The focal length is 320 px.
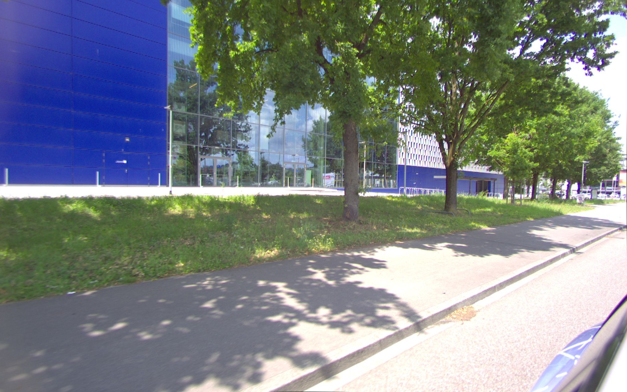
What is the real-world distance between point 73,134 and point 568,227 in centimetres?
2527

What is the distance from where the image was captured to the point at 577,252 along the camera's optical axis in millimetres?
8422

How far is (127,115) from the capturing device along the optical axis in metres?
20.7

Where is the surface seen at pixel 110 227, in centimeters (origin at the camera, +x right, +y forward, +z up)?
(-449, 731, -77)

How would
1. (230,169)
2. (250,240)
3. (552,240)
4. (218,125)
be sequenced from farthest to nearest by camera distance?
(218,125) → (230,169) → (552,240) → (250,240)

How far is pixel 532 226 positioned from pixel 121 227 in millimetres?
14278

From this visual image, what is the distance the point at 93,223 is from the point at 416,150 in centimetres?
4247

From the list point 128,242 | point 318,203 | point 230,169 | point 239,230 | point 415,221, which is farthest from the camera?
point 230,169

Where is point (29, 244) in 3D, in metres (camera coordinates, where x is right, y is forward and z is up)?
(-5.20, 6.02, -0.93)

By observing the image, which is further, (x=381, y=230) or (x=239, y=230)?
(x=381, y=230)

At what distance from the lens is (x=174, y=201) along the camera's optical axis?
431 inches

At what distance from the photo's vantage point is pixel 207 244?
22.0 feet

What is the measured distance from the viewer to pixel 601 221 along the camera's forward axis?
16.3 metres

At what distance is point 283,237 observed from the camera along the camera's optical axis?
786 cm

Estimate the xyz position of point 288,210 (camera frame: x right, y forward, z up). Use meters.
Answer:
(-0.78, 12.13, -0.67)

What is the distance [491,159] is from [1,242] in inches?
1643

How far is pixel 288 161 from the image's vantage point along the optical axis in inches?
1168

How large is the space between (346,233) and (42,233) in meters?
7.04

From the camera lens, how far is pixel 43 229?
699 cm

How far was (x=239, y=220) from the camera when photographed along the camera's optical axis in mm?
9455

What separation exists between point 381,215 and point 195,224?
7489mm

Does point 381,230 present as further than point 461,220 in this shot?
No
